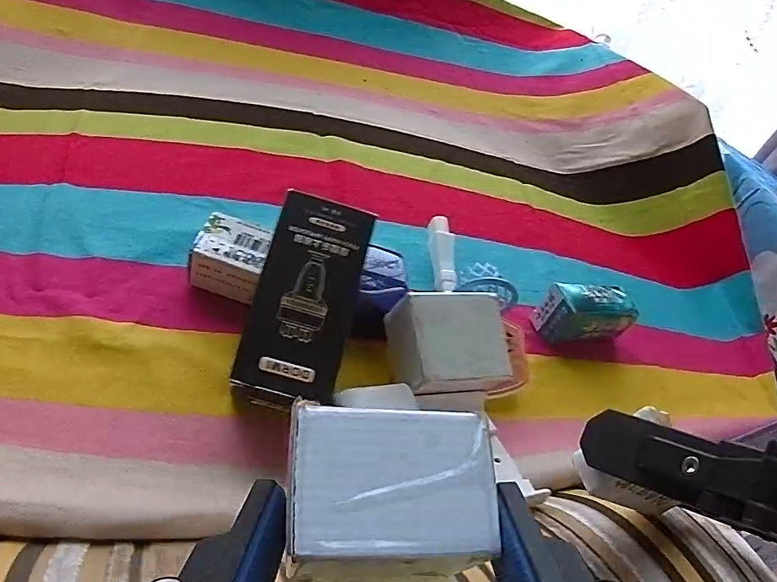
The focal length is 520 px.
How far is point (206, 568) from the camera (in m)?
0.083
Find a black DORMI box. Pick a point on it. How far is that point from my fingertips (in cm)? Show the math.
Where the fingertips would meet: at (382, 491), depth ≈ 13.1 cm
Black DORMI box: at (300, 315), depth ≈ 19.1 cm
Ahead = object depth − fingertip depth = 19.1 − 13.1 = 6.0 cm
Right of the fingertips ≈ -3.0 cm
Down from the fingertips ≈ -5.0 cm
Distance = √(ahead² + right² + down²) = √(6.0² + (-3.0)² + (-5.0)²) = 8.4 cm
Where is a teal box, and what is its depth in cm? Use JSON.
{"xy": [577, 311], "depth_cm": 29.1}
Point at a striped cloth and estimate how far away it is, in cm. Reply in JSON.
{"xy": [0, 124], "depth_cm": 27.5}
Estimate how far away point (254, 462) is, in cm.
19.8
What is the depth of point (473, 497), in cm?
10.4
